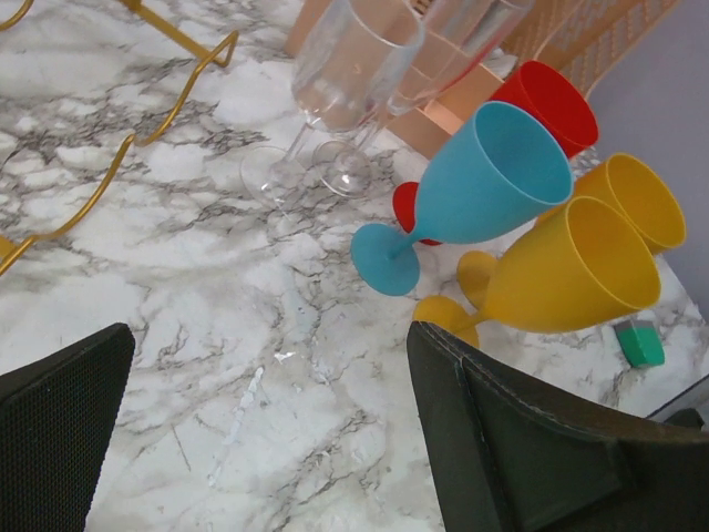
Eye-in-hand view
To line up with the yellow cup at x=641, y=204, the gripper must shift right.
The left/right gap between the gripper fingers and the red cup at x=559, y=102 measures 23.2 centimeters to the right.
Ignoring sideways offset, the blue cup at x=497, y=174 is ahead of the fingertips along the approach axis by 15.1 centimeters.
To bring the tool in line with the blue cup at x=497, y=174, nudge it right.
The forward offset of the yellow cup at x=641, y=204 from the gripper's fingertips along the gripper's axis is 20.5 centimeters.
